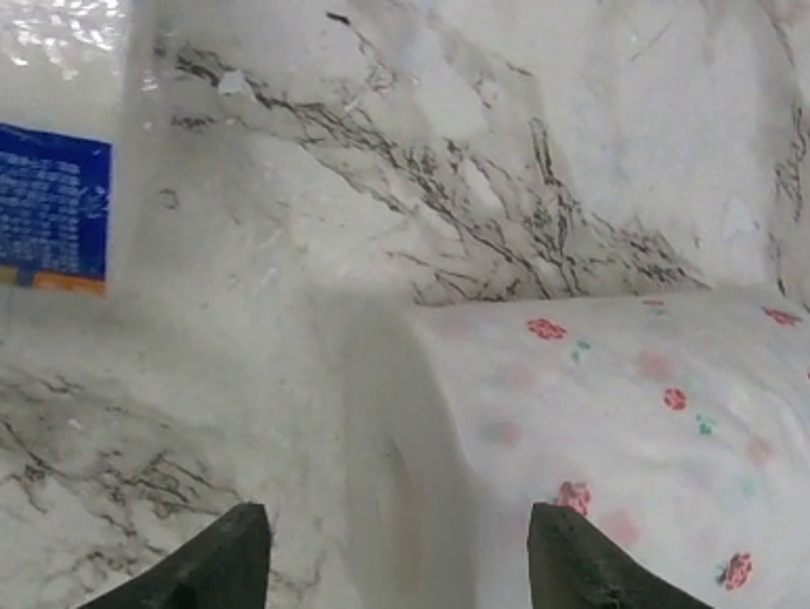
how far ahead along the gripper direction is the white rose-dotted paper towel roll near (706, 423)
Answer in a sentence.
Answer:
To be level with the white rose-dotted paper towel roll near (706, 423), the gripper must still advance 37 mm.
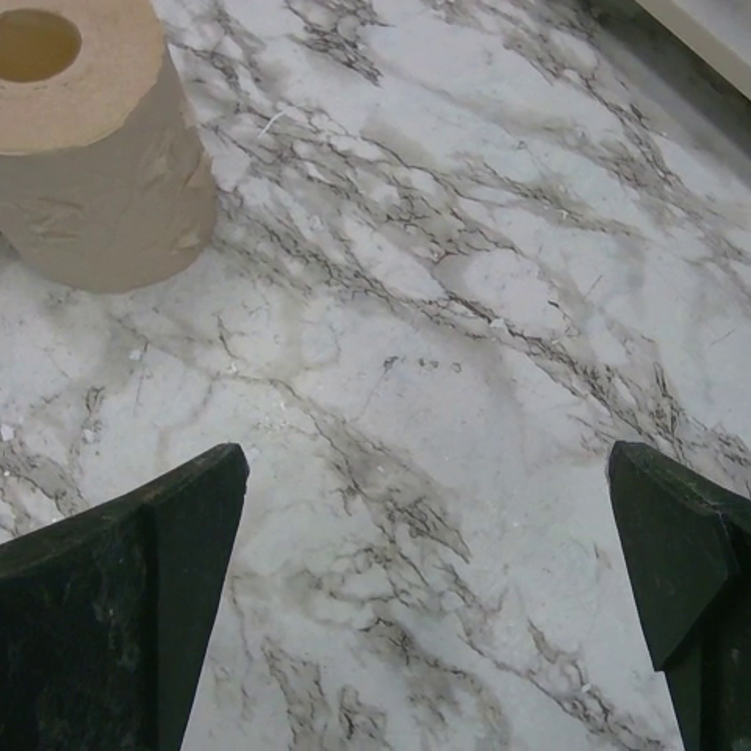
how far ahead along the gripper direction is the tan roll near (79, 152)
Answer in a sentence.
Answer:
To be level with the tan roll near (79, 152), the gripper must still advance 142 mm.
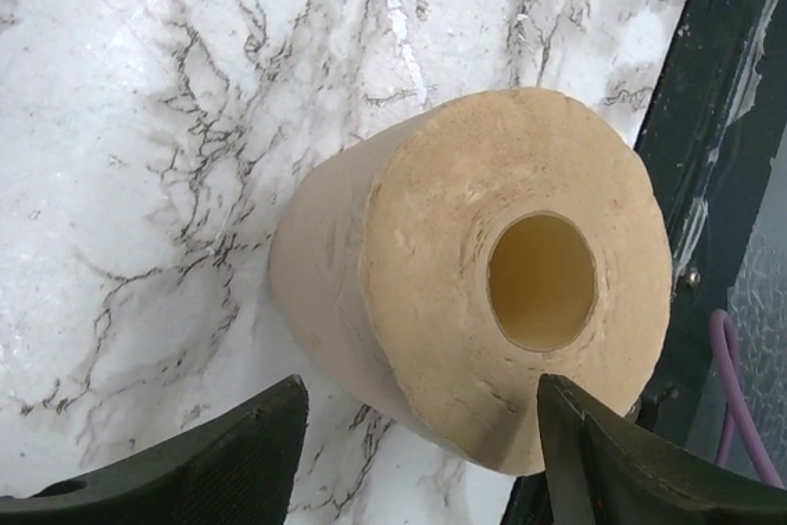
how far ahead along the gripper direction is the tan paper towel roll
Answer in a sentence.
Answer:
To be level with the tan paper towel roll, the gripper must still advance 25 mm.
